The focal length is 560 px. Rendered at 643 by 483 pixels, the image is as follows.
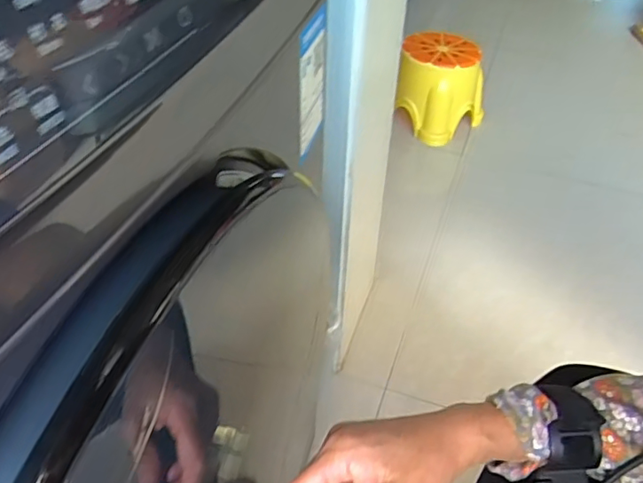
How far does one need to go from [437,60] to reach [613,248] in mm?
709

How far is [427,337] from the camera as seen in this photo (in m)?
1.089

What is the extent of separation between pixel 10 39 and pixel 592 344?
1483 mm

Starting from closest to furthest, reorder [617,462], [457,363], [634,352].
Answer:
[617,462] < [457,363] < [634,352]

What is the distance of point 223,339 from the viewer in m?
0.923

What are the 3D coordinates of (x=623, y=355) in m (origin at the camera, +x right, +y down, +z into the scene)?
(0.761, 0.287, 1.382)

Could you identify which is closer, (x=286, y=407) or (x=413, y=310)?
(x=286, y=407)

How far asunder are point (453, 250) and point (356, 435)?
111.6 centimetres

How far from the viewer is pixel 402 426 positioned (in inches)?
14.17

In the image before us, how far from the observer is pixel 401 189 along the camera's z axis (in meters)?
1.674

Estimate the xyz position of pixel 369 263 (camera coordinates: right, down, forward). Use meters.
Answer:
(0.095, 0.043, 1.107)

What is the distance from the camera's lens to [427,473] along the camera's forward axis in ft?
1.073

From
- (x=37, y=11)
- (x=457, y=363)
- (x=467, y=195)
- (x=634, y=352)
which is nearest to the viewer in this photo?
(x=37, y=11)

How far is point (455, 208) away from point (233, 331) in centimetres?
101.9

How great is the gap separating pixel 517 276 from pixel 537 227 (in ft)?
0.481

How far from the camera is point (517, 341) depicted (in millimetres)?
1101

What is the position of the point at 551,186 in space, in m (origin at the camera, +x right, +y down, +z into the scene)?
(0.623, -0.150, 1.494)

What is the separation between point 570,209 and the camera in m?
1.465

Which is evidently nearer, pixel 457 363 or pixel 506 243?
pixel 457 363

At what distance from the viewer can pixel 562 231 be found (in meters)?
1.465

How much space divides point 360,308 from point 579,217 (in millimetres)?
714

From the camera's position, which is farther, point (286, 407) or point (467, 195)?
point (467, 195)

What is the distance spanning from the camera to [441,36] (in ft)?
5.428
